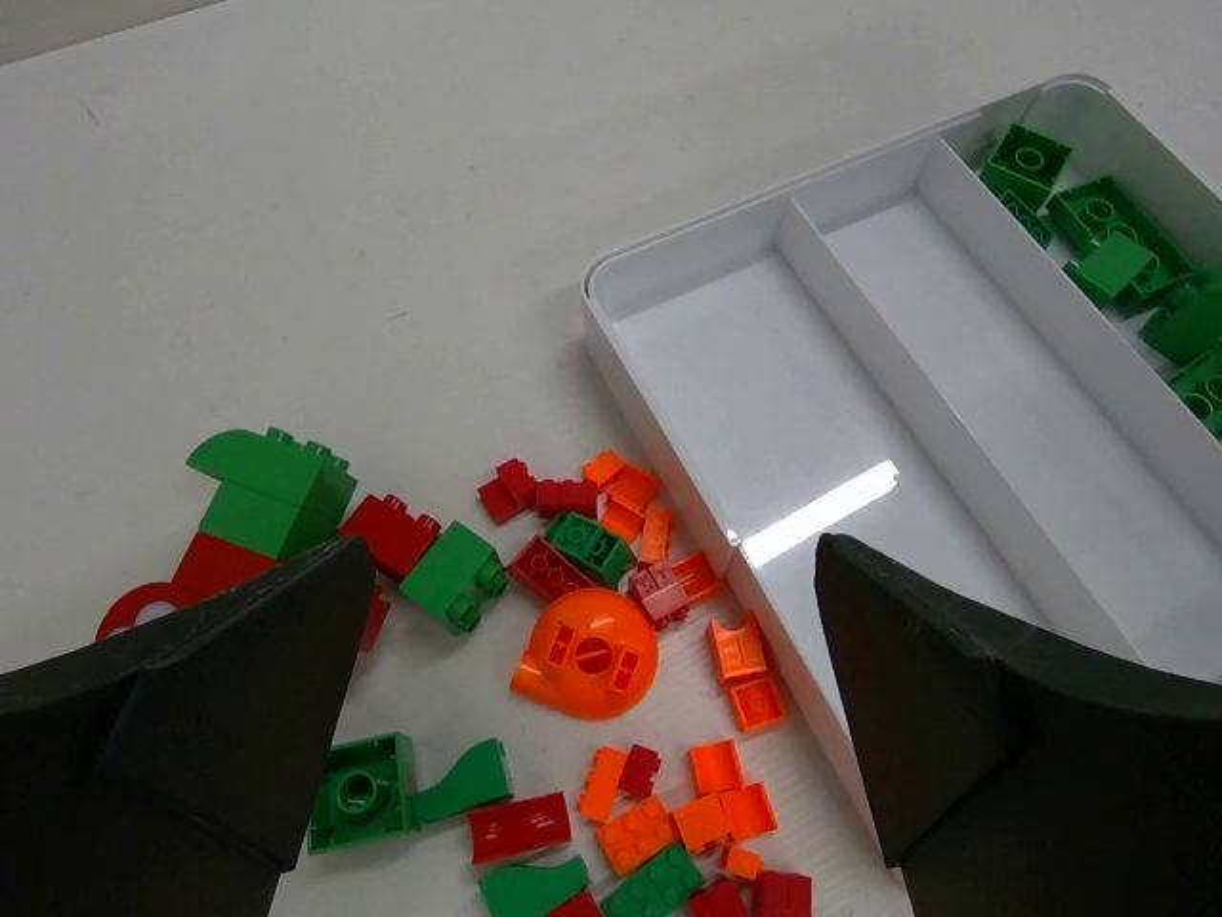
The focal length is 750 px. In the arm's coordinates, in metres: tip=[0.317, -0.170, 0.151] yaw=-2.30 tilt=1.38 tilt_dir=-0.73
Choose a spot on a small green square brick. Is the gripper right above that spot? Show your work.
Small green square brick: pixel (1117, 262)
Going straight down, the gripper lands at: (604, 686)
Gap right in the image ≈ 0.215 m
Gap up in the image ≈ 0.164 m
Image right, in the arm's axes = (cos(yaw), sin(yaw)) = (cos(-2.30), sin(-2.30)) = (-0.666, -0.746)
Image up, in the arm's axes = (-sin(yaw), cos(yaw)) = (0.746, -0.666)
Move = gap right × image right + gap up × image up = 0.215 × (-0.666, -0.746) + 0.164 × (0.746, -0.666) = (-0.021, -0.270) m
New position = tip + move = (0.317, -0.170) + (-0.021, -0.270) = (0.296, -0.440) m
Distance to move = √((-0.021)² + (-0.270)²) = 0.271 m
Lined up (within 0.02 m)? 0.271 ≥ 0.02, so no
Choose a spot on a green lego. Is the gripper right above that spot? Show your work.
Green lego: pixel (363, 803)
Going straight down, the gripper lands at: (604, 686)
Gap right in the image ≈ -0.079 m
Gap up in the image ≈ -0.037 m
Image right, in the arm's axes = (cos(yaw), sin(yaw)) = (cos(-2.30), sin(-2.30)) = (-0.666, -0.746)
Image up, in the arm's axes = (-sin(yaw), cos(yaw)) = (0.746, -0.666)
Move = gap right × image right + gap up × image up = -0.079 × (-0.666, -0.746) + (-0.037) × (0.746, -0.666) = (0.025, 0.084) m
New position = tip + move = (0.317, -0.170) + (0.025, 0.084) = (0.342, -0.086) m
Distance to move = √(0.025² + 0.084²) = 0.088 m
Lined up (within 0.02 m)? 0.088 ≥ 0.02, so no
